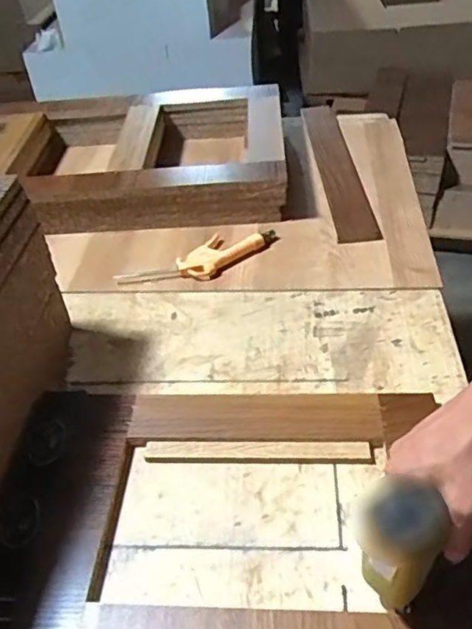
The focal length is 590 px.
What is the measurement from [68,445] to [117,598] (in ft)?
0.599

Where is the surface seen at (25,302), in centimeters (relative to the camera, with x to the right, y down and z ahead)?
(-23.2, -1.4, 64.9)

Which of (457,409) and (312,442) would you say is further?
(312,442)

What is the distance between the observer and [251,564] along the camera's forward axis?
536 millimetres

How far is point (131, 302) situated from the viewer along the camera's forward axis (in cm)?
83.3

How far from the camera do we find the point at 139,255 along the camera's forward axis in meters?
0.965

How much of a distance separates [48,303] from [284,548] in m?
0.394

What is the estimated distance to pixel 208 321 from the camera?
798 millimetres

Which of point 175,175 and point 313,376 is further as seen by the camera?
point 175,175

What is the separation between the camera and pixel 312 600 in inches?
19.98

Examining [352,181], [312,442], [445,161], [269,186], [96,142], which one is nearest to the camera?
[312,442]

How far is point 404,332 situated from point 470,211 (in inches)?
62.99

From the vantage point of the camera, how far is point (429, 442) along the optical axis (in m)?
0.431

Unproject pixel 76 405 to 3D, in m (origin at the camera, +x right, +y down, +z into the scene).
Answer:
(-0.181, 0.103, 0.669)

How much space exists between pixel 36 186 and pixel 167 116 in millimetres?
356

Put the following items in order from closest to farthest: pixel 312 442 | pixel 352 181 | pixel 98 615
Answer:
pixel 98 615 < pixel 312 442 < pixel 352 181

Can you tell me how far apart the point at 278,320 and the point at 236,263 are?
13.3cm

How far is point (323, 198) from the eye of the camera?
1.020m

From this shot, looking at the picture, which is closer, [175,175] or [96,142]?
[175,175]

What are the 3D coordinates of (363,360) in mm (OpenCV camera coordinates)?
(155, 55, 714)

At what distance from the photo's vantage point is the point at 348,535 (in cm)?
54.9

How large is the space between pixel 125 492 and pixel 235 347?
0.233m

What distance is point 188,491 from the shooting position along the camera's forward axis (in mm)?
598
